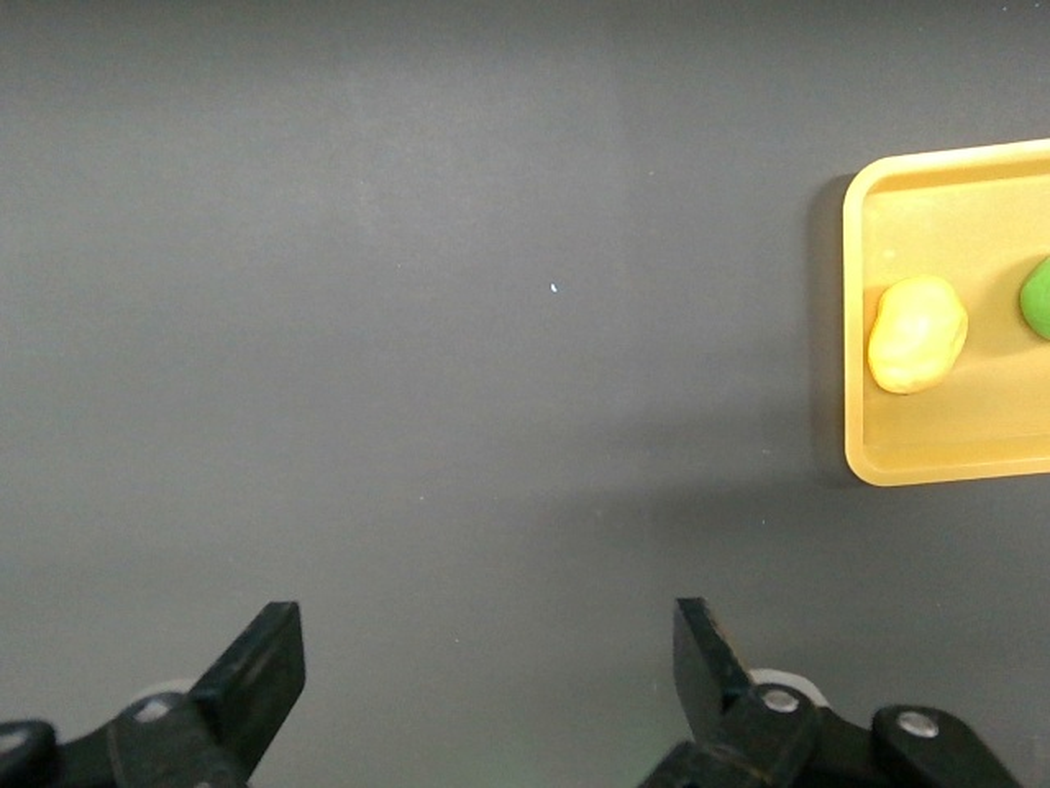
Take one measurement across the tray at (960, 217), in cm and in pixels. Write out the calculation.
Actual size ≈ 26.2 cm
Edge pixels: (946, 151), (946, 480)
Size in the image = 480 - 151 = 329 px
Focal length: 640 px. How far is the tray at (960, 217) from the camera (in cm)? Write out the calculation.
Depth = focal length * actual size / size in the image = 640 * 26.2 / 329 = 51.0 cm
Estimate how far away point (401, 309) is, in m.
0.543
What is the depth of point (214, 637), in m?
0.615
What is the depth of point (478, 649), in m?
0.607
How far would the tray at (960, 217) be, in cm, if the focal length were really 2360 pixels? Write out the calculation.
Depth = focal length * actual size / size in the image = 2360 * 26.2 / 329 = 187.9 cm
